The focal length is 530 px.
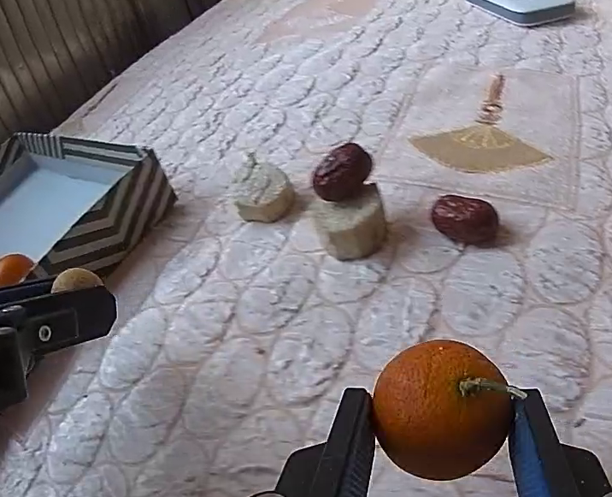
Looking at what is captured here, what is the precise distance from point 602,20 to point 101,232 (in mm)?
380

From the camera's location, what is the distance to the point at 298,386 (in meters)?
0.185

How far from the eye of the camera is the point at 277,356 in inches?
7.79

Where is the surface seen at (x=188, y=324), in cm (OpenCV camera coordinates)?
(-5.2, 3.2, 22.4)

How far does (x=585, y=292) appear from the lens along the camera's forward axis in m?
0.173

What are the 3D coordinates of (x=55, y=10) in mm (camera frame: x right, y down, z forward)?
(-337, -297, 573)

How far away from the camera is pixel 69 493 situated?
179mm

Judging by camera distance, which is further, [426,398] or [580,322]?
[580,322]

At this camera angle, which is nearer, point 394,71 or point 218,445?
point 218,445

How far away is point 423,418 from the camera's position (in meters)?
0.103

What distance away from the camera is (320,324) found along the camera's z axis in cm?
20.2

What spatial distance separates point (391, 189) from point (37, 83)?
534 millimetres

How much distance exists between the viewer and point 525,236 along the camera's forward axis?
20.3 cm

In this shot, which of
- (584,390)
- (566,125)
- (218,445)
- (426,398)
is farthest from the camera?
(566,125)

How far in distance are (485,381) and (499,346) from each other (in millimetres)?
72

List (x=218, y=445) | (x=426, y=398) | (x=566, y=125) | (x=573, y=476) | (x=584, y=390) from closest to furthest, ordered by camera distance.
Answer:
(x=573, y=476)
(x=426, y=398)
(x=584, y=390)
(x=218, y=445)
(x=566, y=125)

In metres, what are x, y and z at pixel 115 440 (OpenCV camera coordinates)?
(-0.079, 0.073, 0.192)

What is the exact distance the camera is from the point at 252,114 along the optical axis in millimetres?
350

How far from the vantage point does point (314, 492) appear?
3.19 inches

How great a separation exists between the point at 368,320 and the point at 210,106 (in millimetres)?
255

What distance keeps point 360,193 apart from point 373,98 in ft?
0.404

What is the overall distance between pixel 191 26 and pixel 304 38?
0.766 ft

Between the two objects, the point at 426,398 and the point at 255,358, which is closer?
the point at 426,398
